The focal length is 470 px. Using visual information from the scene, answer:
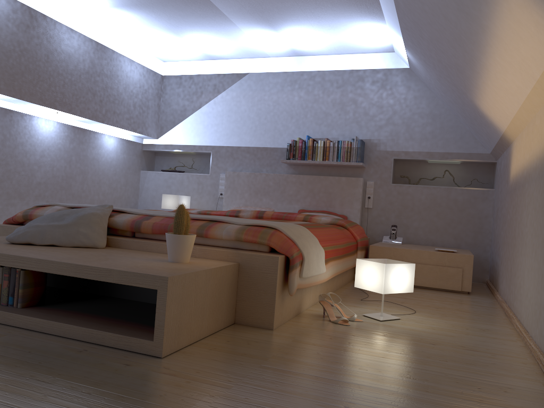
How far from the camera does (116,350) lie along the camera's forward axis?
5.93 feet

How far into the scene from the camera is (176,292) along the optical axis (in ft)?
5.98

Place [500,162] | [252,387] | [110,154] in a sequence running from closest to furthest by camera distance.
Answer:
1. [252,387]
2. [500,162]
3. [110,154]

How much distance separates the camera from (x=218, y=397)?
1.44 m

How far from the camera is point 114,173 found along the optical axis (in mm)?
5709

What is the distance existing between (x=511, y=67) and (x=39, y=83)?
3.88 m

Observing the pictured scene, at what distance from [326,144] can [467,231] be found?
1707mm

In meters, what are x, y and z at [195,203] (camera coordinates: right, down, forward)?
(-0.96, 0.00, 5.90)

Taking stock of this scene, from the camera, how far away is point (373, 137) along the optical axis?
5.16 meters

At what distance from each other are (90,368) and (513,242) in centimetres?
276

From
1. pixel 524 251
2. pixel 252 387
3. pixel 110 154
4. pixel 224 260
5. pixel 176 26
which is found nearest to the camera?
pixel 252 387

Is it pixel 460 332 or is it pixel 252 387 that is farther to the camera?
pixel 460 332

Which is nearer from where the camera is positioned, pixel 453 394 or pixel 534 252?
pixel 453 394

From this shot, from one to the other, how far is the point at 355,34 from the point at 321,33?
337 millimetres

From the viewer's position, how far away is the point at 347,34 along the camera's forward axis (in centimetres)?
472

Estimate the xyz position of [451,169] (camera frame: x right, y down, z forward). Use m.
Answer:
(1.96, -0.37, 5.15)

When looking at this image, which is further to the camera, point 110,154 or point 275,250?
point 110,154

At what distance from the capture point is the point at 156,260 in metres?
2.21

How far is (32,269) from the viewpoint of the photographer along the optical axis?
1992 mm

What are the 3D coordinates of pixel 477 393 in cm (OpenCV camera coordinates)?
(72, 66, 164)

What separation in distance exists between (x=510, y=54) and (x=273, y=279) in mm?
1621

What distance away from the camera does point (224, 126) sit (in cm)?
579

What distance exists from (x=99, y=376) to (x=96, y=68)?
420 cm
